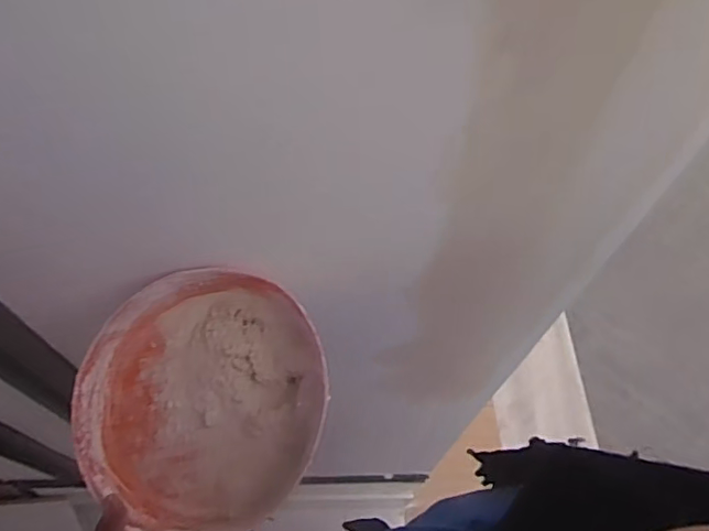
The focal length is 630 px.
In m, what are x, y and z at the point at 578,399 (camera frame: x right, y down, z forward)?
(0.682, 0.409, 1.942)

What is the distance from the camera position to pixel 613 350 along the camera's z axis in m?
2.024

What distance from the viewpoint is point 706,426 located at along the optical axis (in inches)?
76.28

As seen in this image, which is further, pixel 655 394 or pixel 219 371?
pixel 655 394

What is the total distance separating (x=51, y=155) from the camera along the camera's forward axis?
53.3 cm

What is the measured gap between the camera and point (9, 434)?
36.32 inches

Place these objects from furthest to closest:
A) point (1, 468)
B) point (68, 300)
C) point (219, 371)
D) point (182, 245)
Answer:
1. point (1, 468)
2. point (182, 245)
3. point (68, 300)
4. point (219, 371)

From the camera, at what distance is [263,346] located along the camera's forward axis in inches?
20.87

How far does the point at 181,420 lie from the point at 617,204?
0.382m

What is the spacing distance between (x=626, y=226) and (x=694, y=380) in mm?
1790

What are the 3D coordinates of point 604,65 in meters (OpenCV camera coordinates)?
(0.131, -0.104, 0.338)

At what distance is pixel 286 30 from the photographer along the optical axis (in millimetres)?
685

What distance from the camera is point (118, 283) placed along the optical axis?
647 millimetres

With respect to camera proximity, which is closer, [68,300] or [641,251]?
[68,300]

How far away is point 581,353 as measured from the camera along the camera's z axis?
78.69 inches

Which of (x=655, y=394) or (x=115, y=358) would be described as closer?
(x=115, y=358)

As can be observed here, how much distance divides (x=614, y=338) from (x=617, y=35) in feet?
6.176

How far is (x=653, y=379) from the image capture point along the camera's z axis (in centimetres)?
199.5

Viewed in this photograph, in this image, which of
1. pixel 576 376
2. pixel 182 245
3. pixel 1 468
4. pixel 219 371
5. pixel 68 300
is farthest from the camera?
pixel 576 376

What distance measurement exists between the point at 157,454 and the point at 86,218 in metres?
0.230

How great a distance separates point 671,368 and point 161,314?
74.57 inches

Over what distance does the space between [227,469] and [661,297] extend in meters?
1.930

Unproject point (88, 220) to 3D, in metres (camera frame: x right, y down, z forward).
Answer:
(-0.252, -0.042, 0.589)
